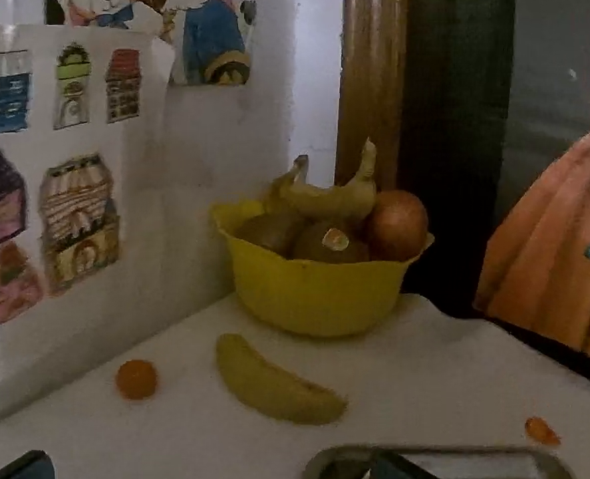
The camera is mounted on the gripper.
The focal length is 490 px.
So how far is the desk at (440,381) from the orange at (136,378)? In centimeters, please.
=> 26.8
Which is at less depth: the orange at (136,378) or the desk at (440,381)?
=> orange
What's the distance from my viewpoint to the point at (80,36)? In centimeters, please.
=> 32.1
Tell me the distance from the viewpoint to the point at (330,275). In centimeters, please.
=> 40.7
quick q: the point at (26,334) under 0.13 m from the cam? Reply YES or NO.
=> NO
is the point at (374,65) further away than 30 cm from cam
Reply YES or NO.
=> YES
